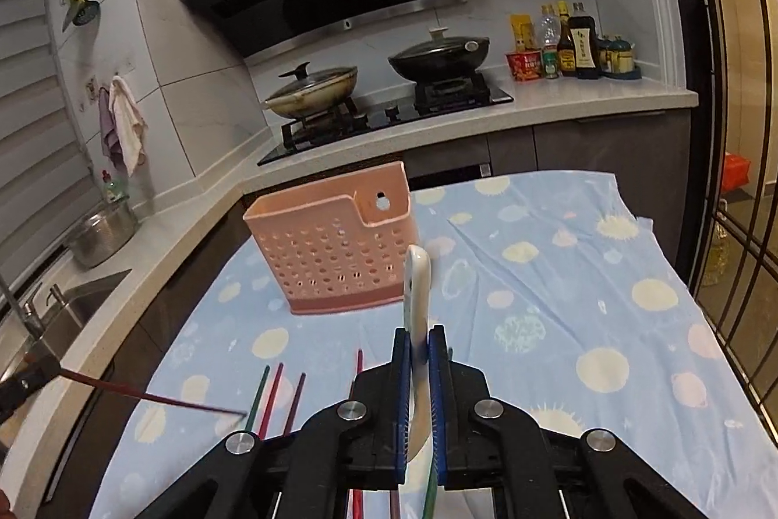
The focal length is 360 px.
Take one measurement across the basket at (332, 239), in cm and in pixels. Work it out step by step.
Actual size ≈ 15.9 cm
Edges: (320, 179), (352, 309)
Apparent size = √((352 - 320)² + (309 - 179)²) = 134 px
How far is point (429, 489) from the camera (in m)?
0.229
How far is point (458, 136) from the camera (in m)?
0.831
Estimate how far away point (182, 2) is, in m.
0.785
